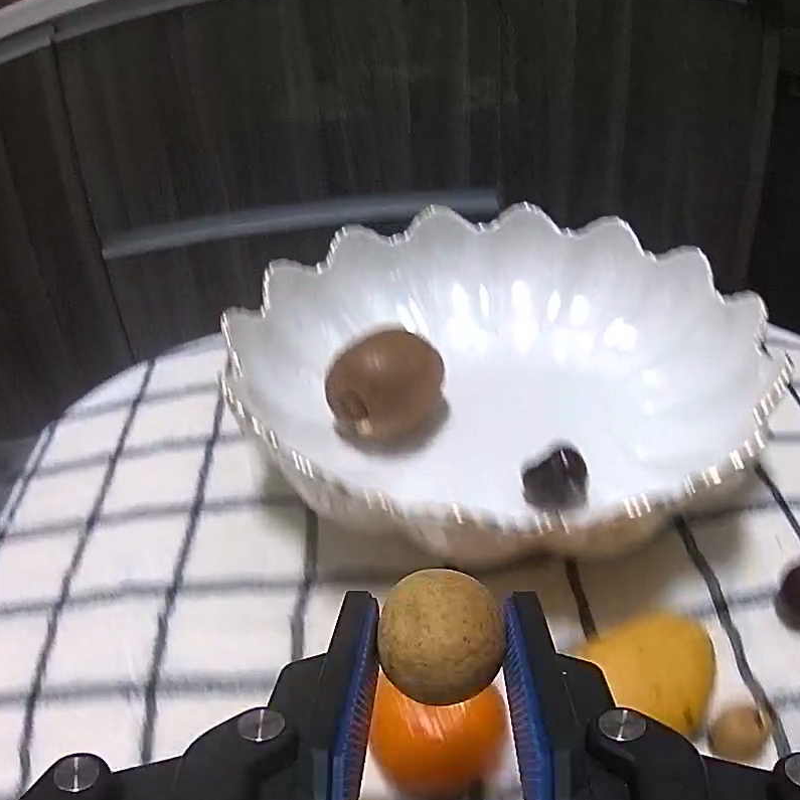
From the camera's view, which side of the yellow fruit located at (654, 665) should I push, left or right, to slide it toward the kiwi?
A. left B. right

B

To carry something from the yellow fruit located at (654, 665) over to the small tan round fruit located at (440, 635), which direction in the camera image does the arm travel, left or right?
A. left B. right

A

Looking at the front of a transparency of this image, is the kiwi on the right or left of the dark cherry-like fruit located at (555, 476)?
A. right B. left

B

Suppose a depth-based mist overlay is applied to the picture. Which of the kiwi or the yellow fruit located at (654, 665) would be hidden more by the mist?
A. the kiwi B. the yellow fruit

A

